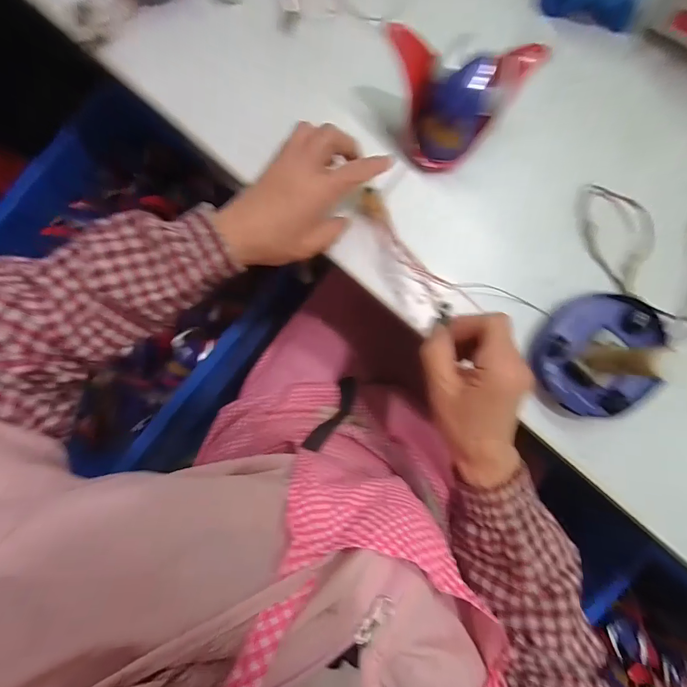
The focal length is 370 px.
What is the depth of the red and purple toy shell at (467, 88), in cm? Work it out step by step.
Opposite edges: (391, 47), (550, 48)
True size ≈ 13.4 cm
Size in pixels = sqrt((550 - 391)^2 + (48 - 47)^2) = 159 px
Distance = focal length * true size / size in pixels = 370 * 13.4 / 159 = 31.2 cm
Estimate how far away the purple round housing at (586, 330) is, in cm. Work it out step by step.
Opposite edges: (529, 344), (665, 344)
True size ≈ 12.2 cm
Size in pixels = 665 - 529 = 136 px
Distance = focal length * true size / size in pixels = 370 * 12.2 / 136 = 33.2 cm
